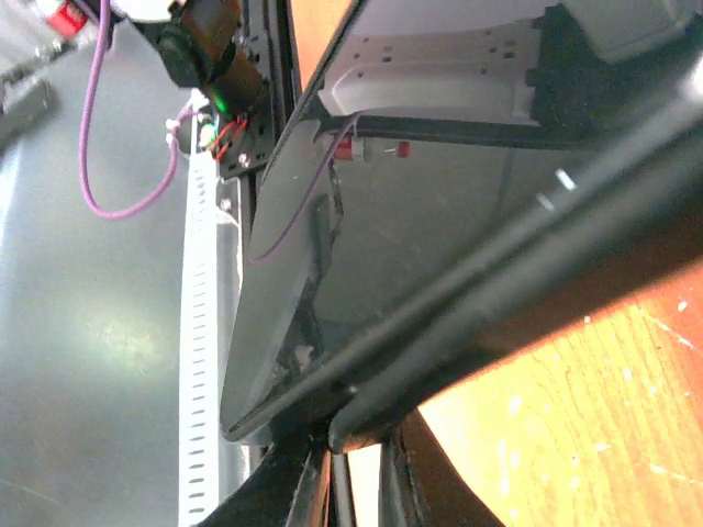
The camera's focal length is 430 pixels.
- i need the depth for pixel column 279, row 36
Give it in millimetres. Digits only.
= 518
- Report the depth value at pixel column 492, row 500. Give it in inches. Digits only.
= 10.8
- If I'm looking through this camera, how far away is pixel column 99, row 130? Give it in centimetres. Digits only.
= 60.0
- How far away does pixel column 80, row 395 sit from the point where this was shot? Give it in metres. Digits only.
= 0.442
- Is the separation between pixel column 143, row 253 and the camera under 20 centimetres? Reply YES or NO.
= NO
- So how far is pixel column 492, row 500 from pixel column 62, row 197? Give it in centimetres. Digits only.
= 62.2
